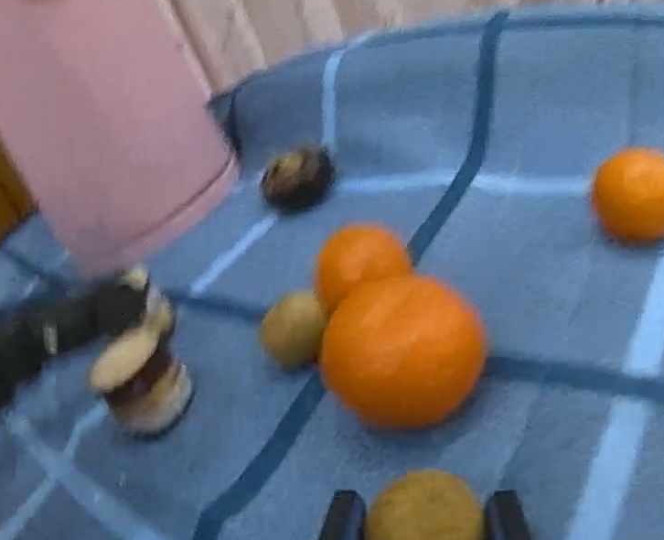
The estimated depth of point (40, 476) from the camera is 215 millimeters.
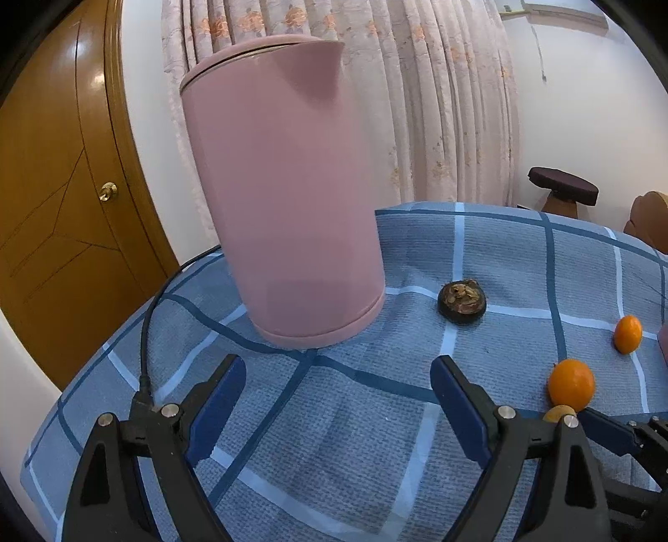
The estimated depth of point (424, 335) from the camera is 197 millimeters.
